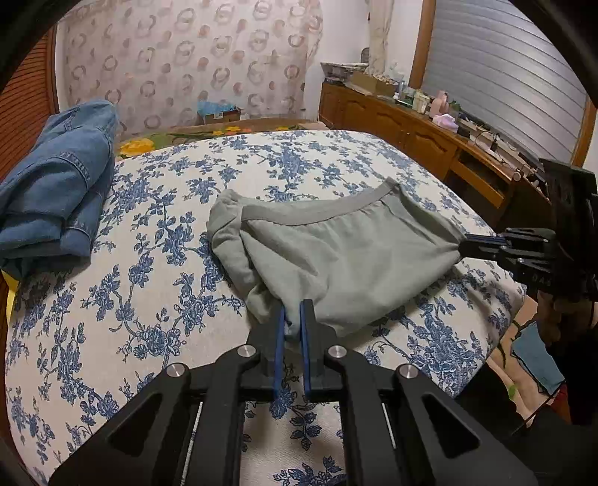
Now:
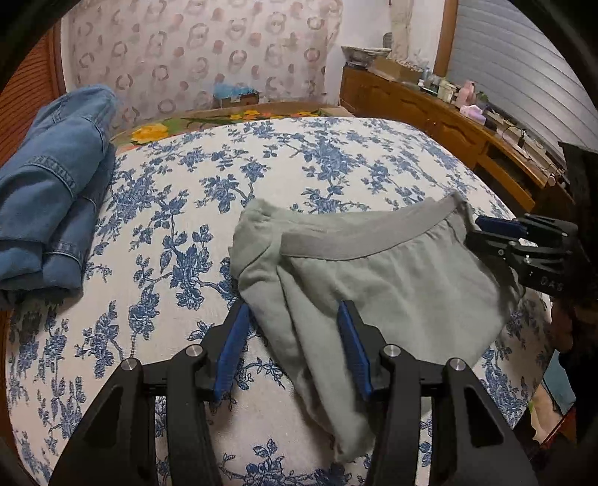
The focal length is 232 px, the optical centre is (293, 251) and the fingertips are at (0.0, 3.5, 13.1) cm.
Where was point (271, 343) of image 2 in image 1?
[233, 280]
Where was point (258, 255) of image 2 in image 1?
[226, 223]
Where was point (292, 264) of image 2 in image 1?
[249, 225]
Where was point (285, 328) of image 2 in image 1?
[243, 266]
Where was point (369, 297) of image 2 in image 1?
[307, 248]
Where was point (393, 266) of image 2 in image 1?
[328, 231]
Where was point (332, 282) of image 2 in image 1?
[279, 238]
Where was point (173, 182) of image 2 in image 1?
[164, 183]
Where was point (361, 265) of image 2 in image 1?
[302, 230]
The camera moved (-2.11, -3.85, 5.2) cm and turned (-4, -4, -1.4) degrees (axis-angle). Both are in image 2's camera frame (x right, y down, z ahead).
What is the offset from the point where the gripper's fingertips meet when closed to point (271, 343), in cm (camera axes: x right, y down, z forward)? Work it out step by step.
In image 1: (233, 280)
Lens distortion: small
With the camera's turn undone = (233, 280) rotated by (4, 4, 1.4) degrees = (250, 262)
Disparity in y = 262 - 343 = -81 px
Pixels from centre = 262 - 251 = 11 px
Depth = (focal length * move down - pixels from centre * move ahead) / disparity = (232 * (-3.85) - 11 * 5.2) / (-81) = (-893.2 - 57.2) / (-81) = -950.4 / (-81) = 11.7 cm
Right of the camera ≈ -1.1 cm
Down from the camera ≈ 4.9 cm
Offset = (right, down, depth) - fingertips = (-1.1, 4.9, 11.7) - (0.0, 3.5, 13.1) = (-1.1, 1.4, -1.4) cm
Between the fingers? maybe
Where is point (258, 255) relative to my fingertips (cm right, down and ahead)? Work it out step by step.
In image 1: (226, 223)
Lens distortion: small
With the camera's turn undone = (226, 223) rotated by (4, 4, 1.4) degrees = (243, 206)
Disparity in y = 206 - 255 = -49 px
Pixels from centre = 206 - 251 = -45 px
Depth = (focal length * move down - pixels from centre * move ahead) / disparity = (232 * (-3.85) - (-45) * 5.2) / (-49) = (-893.2 - (-234)) / (-49) = -659.2 / (-49) = 13.5 cm
Right of the camera = (x - centre x) * depth / focal length = (258 - 293) * 13.5 / 232 = -2.0 cm
Down from the camera = (y - centre y) * depth / focal length = (255 - 251) * 13.5 / 232 = 0.2 cm
Offset = (right, down, depth) - fingertips = (-2.0, 0.2, 13.5) - (0.0, 3.5, 13.1) = (-2.0, -3.3, 0.4) cm
Between the fingers? no
